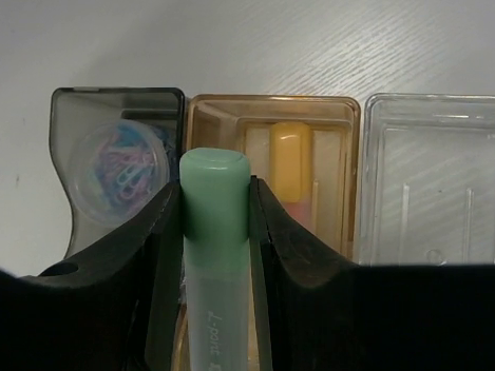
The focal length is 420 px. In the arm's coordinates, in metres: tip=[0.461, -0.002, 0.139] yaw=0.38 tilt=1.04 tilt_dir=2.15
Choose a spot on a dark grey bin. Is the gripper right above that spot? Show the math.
Dark grey bin: at (70, 114)
Going straight down, the gripper lands at: (217, 189)
Gap right in the image ≈ -0.099 m
Gap up in the image ≈ 0.041 m
Image right, in the arm's axes = (cos(yaw), sin(yaw)) = (cos(0.38), sin(0.38)) = (0.929, 0.371)
Image up, in the arm's axes = (-sin(yaw), cos(yaw)) = (-0.371, 0.929)
Move = gap right * image right + gap up * image up = -0.099 * (0.929, 0.371) + 0.041 * (-0.371, 0.929) = (-0.107, 0.001) m
New position = tip + move = (0.461, -0.002) + (-0.107, 0.001) = (0.354, -0.001) m
Length of the move = sqrt((-0.107)^2 + 0.001^2) = 0.107 m
Lined up (within 0.02 m)? 0.107 >= 0.02, so no
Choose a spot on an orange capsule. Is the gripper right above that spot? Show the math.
Orange capsule: at (289, 157)
Going straight down, the gripper lands at: (217, 189)
Gap right in the image ≈ 0.010 m
Gap up in the image ≈ 0.017 m
Image right, in the arm's axes = (cos(yaw), sin(yaw)) = (cos(0.38), sin(0.38)) = (0.929, 0.371)
Image up, in the arm's axes = (-sin(yaw), cos(yaw)) = (-0.371, 0.929)
Move = gap right * image right + gap up * image up = 0.010 * (0.929, 0.371) + 0.017 * (-0.371, 0.929) = (0.003, 0.020) m
New position = tip + move = (0.461, -0.002) + (0.003, 0.020) = (0.464, 0.018) m
Length of the move = sqrt(0.003^2 + 0.020^2) = 0.02022 m
Lined up (within 0.02 m)? 0.02022 >= 0.02, so no
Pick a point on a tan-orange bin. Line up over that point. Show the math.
Tan-orange bin: at (344, 114)
Going straight down, the gripper lands at: (217, 189)
Gap right in the image ≈ 0.042 m
Gap up in the image ≈ 0.033 m
Image right, in the arm's axes = (cos(yaw), sin(yaw)) = (cos(0.38), sin(0.38)) = (0.929, 0.371)
Image up, in the arm's axes = (-sin(yaw), cos(yaw)) = (-0.371, 0.929)
Move = gap right * image right + gap up * image up = 0.042 * (0.929, 0.371) + 0.033 * (-0.371, 0.929) = (0.027, 0.046) m
New position = tip + move = (0.461, -0.002) + (0.027, 0.046) = (0.488, 0.044) m
Length of the move = sqrt(0.027^2 + 0.046^2) = 0.053 m
Lined up to begin with (within 0.02 m)? 0.053 >= 0.02, so no
